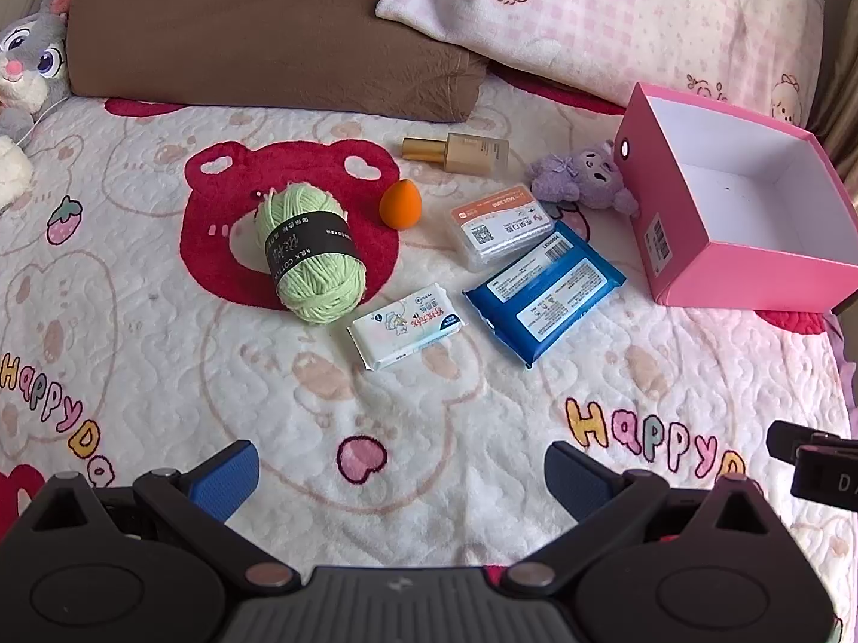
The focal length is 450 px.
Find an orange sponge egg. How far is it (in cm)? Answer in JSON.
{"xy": [401, 204], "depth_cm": 38.2}
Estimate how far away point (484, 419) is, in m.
0.330
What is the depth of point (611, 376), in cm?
34.4
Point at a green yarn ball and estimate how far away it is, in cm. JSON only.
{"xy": [310, 253], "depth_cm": 32.1}
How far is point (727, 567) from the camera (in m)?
0.051
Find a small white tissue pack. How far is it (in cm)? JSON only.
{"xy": [406, 332], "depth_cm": 34.9}
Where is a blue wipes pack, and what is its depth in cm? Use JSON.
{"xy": [543, 291], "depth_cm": 36.2}
